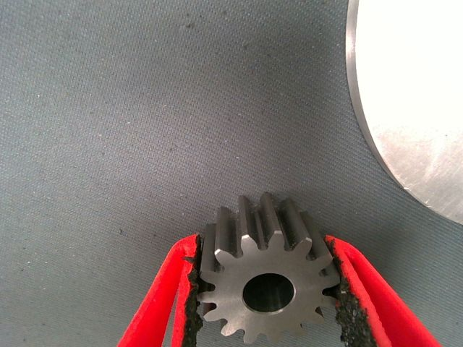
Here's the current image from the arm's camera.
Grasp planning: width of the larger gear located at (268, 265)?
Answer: Around 3.4 cm.
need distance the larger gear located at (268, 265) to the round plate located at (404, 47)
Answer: Around 7.0 cm.
